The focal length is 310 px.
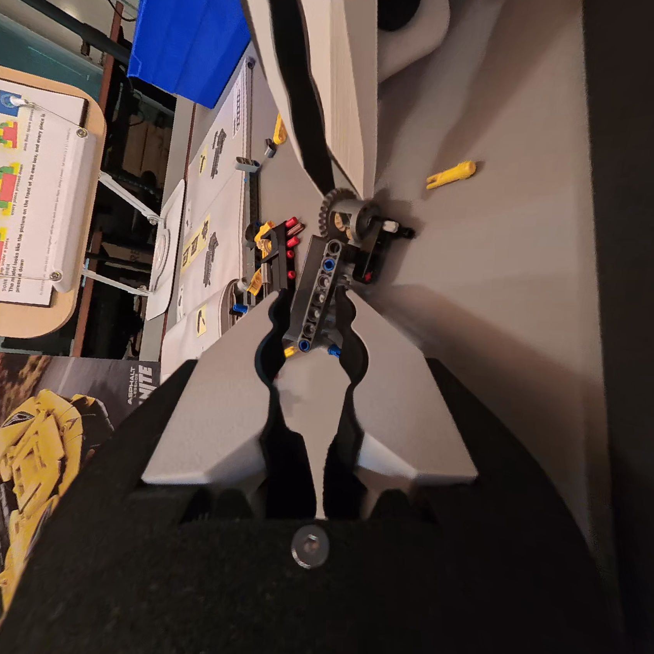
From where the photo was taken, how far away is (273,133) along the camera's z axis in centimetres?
27.5

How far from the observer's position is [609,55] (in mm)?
82

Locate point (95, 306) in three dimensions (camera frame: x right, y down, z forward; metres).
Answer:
(-1.198, -0.105, 1.568)

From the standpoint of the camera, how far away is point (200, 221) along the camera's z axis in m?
0.392

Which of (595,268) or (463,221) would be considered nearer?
(595,268)

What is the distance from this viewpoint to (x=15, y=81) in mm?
388

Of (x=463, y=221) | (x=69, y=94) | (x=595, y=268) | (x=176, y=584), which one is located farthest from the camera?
(x=69, y=94)

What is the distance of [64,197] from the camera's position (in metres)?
0.386

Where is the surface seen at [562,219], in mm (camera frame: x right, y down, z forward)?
(75, -34, 102)

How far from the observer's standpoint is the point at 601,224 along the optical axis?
0.082 m

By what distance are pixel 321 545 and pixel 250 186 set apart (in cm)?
28.8

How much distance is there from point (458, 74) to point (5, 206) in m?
0.508

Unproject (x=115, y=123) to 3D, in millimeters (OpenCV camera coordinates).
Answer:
(-1143, -1099, 1646)

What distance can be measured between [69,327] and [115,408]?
1.414 meters

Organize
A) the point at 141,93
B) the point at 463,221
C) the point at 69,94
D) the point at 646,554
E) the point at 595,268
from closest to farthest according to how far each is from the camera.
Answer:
the point at 646,554
the point at 595,268
the point at 463,221
the point at 69,94
the point at 141,93

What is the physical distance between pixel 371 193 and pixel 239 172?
229mm

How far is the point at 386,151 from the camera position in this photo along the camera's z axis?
0.166 m

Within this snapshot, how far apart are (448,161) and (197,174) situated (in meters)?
0.410

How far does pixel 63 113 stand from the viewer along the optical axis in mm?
398

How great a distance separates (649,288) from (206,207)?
0.407m

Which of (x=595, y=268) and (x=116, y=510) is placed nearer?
(x=116, y=510)

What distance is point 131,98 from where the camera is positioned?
5.645 ft

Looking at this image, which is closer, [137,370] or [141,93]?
[137,370]
